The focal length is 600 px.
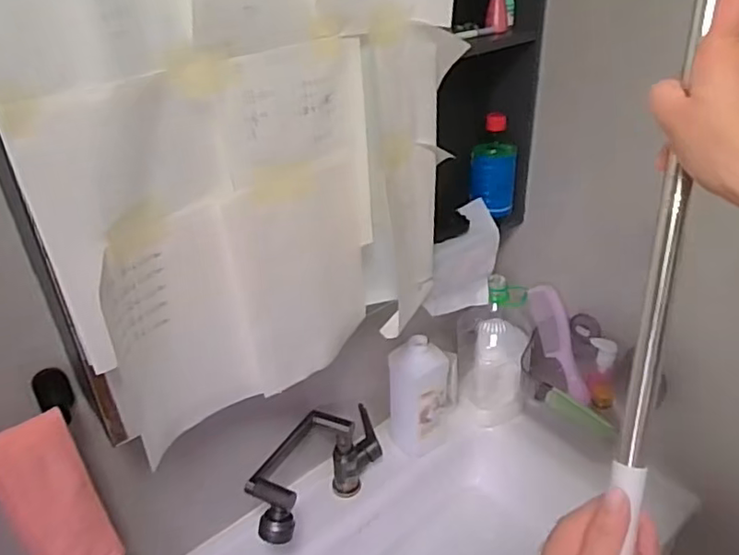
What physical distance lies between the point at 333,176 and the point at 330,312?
16.8 cm

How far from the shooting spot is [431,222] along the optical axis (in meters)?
0.834

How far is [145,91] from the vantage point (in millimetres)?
503

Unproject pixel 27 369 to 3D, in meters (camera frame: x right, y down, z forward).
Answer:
(-0.406, 0.109, 0.707)

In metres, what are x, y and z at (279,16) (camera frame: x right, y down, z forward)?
(-0.084, -0.245, 0.560)

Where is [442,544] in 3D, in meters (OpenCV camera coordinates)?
(0.128, 0.465, 1.039)

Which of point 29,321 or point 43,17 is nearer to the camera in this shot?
point 43,17

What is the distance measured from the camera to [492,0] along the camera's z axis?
844mm

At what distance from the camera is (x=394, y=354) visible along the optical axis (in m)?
1.017

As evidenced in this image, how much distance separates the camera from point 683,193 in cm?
39.6

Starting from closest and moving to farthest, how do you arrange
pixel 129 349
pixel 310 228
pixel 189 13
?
pixel 189 13 → pixel 129 349 → pixel 310 228

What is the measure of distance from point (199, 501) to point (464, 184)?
652mm

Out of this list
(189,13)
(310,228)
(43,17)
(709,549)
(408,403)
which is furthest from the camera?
(709,549)

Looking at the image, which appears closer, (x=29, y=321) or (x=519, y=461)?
(x=29, y=321)

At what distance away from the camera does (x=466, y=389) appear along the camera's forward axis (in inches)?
43.57

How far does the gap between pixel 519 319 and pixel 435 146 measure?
16.82 inches

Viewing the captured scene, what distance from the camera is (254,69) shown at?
0.562 m

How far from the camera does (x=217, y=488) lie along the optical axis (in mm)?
942

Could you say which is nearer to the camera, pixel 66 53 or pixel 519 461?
pixel 66 53

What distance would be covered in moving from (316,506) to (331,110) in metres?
0.650

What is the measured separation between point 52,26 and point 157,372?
33.6 centimetres

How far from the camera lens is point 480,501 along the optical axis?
3.576 ft

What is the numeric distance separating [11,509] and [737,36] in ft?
2.503
